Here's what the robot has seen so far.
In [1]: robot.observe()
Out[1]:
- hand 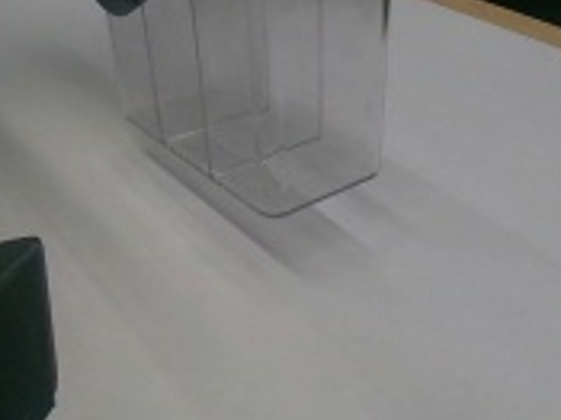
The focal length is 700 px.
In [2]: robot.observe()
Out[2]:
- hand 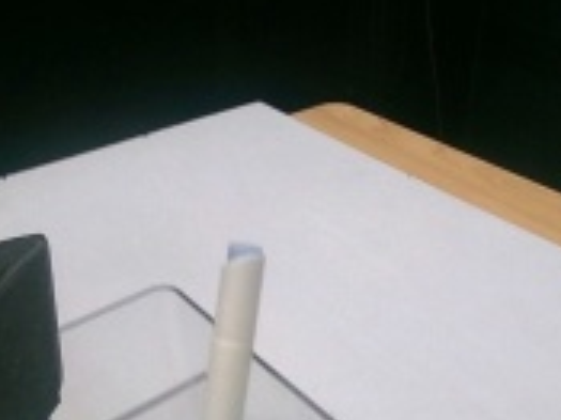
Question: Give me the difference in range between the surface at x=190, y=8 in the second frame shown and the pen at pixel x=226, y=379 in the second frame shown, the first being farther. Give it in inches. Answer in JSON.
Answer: {"value_in": 34.3}

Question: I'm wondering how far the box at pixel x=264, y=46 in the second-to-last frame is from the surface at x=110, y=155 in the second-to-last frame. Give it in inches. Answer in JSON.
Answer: {"value_in": 5.7}

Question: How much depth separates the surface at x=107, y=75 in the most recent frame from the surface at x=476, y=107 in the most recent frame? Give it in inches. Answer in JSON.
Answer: {"value_in": 24.4}

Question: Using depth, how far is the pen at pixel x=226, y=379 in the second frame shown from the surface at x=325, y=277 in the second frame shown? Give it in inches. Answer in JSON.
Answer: {"value_in": 8.6}

